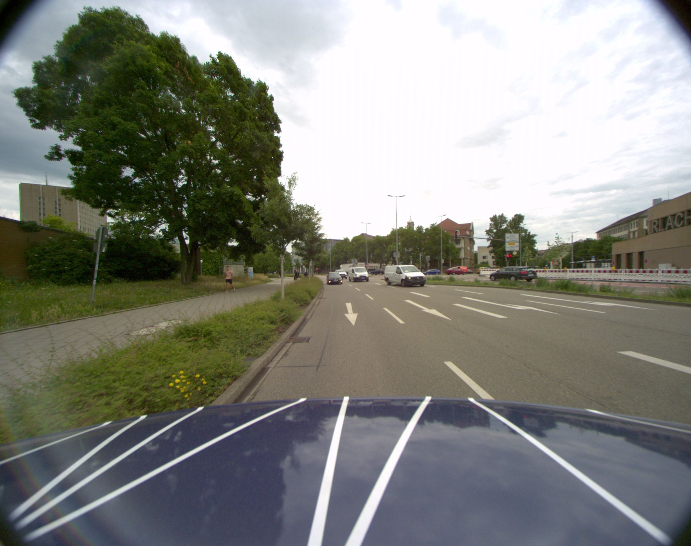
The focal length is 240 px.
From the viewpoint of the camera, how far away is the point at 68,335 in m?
6.06

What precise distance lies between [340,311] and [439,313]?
393cm

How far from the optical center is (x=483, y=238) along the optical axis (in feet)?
107

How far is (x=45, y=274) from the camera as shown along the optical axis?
17.0 m

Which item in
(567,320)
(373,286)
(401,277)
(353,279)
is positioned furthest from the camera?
(353,279)

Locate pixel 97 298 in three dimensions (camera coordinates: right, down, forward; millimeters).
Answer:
(-10083, 931, 9822)

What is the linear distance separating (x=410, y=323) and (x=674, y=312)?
26.6 feet

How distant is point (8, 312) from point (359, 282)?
2763 centimetres

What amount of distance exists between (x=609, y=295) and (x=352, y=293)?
523 inches

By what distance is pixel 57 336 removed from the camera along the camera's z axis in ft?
19.4

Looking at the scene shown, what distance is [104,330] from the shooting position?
6.47 meters

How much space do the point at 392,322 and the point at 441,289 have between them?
36.7 ft

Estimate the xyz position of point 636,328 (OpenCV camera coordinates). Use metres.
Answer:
(7.17, 1.30, 6.02)

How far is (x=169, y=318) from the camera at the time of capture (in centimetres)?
826

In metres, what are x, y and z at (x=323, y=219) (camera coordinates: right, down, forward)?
(-1.96, -4.72, 20.42)

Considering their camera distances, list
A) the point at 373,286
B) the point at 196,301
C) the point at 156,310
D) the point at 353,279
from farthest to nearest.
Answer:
1. the point at 353,279
2. the point at 373,286
3. the point at 196,301
4. the point at 156,310

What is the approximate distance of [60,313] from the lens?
7341 millimetres

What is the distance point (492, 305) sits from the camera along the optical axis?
32.9 feet

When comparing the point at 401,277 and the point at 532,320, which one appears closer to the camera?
the point at 532,320

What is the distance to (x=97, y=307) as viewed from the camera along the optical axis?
29.1 feet

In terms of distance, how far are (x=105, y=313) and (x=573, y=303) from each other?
1780cm

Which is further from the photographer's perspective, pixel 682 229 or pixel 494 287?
pixel 682 229

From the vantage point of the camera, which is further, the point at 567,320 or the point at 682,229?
the point at 682,229
